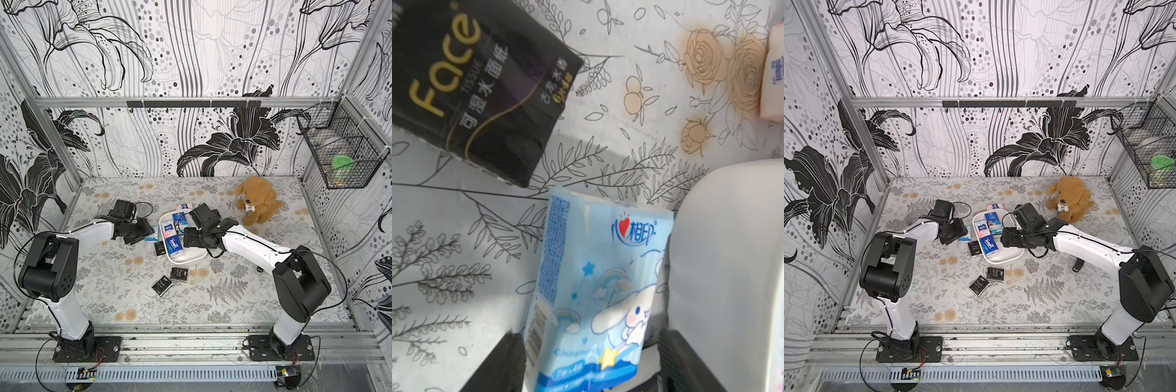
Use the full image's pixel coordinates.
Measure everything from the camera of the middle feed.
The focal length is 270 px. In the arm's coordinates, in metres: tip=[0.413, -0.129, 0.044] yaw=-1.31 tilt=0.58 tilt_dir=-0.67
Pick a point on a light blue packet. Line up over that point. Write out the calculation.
Light blue packet: at (601, 289)
Going straight down, the gripper lands at: (583, 337)
Error right in the image ≈ 0.007 m
Error up in the image ≈ 0.016 m
Image right, in the arm's axes = (cos(yaw), sin(yaw)) = (cos(-1.31), sin(-1.31)) = (0.258, -0.966)
Image up, in the arm's axes = (-sin(yaw), cos(yaw)) = (0.966, 0.258)
Move = error right * image right + error up * image up = 0.007 * (0.258, -0.966) + 0.016 * (0.966, 0.258) = (0.017, -0.003) m
Target = tip + move = (0.413, -0.129) + (0.017, -0.003) = (0.430, -0.132) m
Distance to move = sqrt(0.017^2 + (-0.003)^2) = 0.017 m
Lined up already (within 0.02 m)? 0.017 < 0.02, so yes
